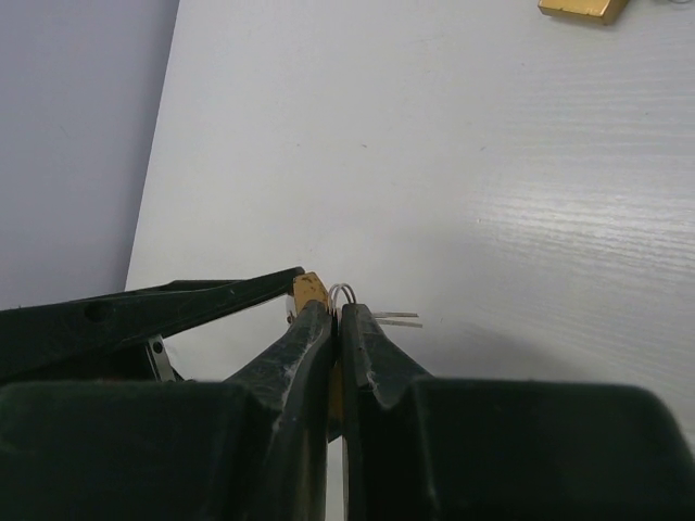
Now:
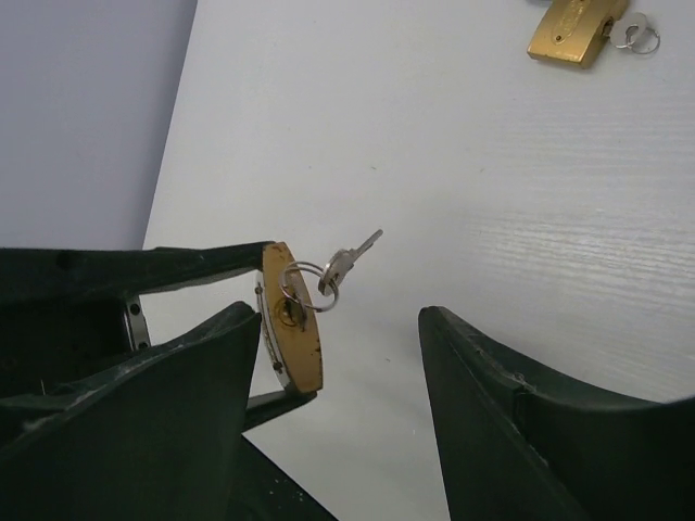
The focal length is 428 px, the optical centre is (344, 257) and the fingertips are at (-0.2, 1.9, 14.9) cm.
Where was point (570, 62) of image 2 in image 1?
[590, 16]
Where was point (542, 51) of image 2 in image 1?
[556, 5]
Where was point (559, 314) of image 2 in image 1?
[567, 318]
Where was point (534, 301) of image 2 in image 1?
[539, 301]
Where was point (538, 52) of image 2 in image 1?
[551, 6]
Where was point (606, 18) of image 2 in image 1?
out of view
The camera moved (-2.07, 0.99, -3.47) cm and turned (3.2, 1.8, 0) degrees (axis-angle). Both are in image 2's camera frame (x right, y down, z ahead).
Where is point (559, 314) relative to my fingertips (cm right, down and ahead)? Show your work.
In image 1: (567, 318)
Lens distortion: small
Without the rotation = (567, 318) rotated by (-3.2, -1.8, 0) degrees = (552, 341)
Shift in y = 341 - 314 = 27 px
Pixels from centre = 341 - 257 = 84 px
Depth = (focal length × move down - pixels from centre × move ahead) / shift = (428 × 0.99 - 84 × (-3.47)) / 27 = (423.72 - (-291.48)) / 27 = 715.2 / 27 = 26.5 cm
Right of the camera = (x - centre x) × depth / focal length = (559 - 344) × 26.5 / 428 = 13.3 cm
Down from the camera = (y - centre y) × depth / focal length = (314 - 257) × 26.5 / 428 = 3.5 cm
Offset = (right, down, depth) - fingertips = (13.3, 3.5, 26.5) - (-0.2, 1.9, 14.9) = (13.5, 1.6, 11.6) cm
Between the fingers? no
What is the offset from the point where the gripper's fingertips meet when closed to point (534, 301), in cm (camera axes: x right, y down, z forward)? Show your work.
In image 1: (539, 301)
Lens distortion: small
Without the rotation = (539, 301) rotated by (-3.2, -1.8, 0) degrees = (524, 325)
Shift in y = 325 - 301 = 24 px
Pixels from centre = 325 - 257 = 68 px
Depth = (focal length × move down - pixels from centre × move ahead) / shift = (428 × 0.99 - 68 × (-3.47)) / 24 = (423.72 - (-235.96)) / 24 = 659.68 / 24 = 27.5 cm
Right of the camera = (x - centre x) × depth / focal length = (534 - 344) × 27.5 / 428 = 12.2 cm
Down from the camera = (y - centre y) × depth / focal length = (301 - 257) × 27.5 / 428 = 2.8 cm
Offset = (right, down, depth) - fingertips = (12.2, 2.8, 27.5) - (-0.2, 1.9, 14.9) = (12.4, 0.9, 12.6) cm
Between the fingers? no
